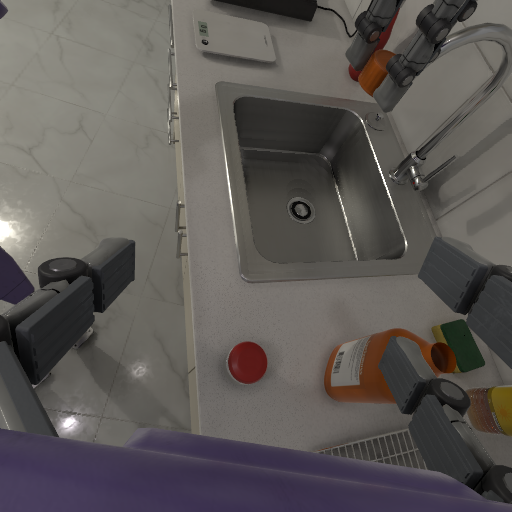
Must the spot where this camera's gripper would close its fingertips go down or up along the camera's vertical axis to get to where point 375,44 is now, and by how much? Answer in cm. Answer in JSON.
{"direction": "up", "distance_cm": 20.2}

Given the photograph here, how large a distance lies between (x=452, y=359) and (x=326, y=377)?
0.22m

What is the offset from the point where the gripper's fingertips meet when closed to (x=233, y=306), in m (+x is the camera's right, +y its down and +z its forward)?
(-0.048, 0.077, 0.408)

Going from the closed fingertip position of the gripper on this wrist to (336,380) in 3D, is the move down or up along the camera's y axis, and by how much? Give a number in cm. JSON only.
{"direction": "down", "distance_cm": 18.7}

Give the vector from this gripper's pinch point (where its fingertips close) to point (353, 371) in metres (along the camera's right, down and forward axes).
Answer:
(0.137, 0.158, 0.311)

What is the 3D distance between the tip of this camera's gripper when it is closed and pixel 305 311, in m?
0.46

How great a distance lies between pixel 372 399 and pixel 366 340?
82mm

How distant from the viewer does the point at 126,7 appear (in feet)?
7.13

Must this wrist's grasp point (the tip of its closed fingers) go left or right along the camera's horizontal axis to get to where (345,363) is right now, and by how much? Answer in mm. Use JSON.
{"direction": "right", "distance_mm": 134}

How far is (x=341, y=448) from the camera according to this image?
1.658 ft

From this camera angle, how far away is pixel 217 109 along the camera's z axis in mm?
741

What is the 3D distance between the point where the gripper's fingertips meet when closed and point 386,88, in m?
0.22

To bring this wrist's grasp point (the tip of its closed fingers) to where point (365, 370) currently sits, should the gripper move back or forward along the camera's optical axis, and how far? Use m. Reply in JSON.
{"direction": "forward", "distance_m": 0.284}

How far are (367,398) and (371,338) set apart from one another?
8.3 cm

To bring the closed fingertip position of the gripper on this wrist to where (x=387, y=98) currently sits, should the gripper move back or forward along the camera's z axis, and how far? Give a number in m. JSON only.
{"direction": "forward", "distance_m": 0.124}

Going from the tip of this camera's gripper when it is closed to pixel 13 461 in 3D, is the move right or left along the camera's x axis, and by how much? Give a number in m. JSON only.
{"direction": "left", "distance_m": 0.028}

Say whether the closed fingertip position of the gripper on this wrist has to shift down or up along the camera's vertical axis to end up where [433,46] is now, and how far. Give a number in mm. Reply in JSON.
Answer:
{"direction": "up", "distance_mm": 168}

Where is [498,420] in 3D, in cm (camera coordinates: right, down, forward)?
(41.6, 28.2, 53.0)

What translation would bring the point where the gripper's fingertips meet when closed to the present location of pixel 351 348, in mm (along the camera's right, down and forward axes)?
(147, 136, 352)

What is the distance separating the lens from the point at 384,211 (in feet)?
2.59
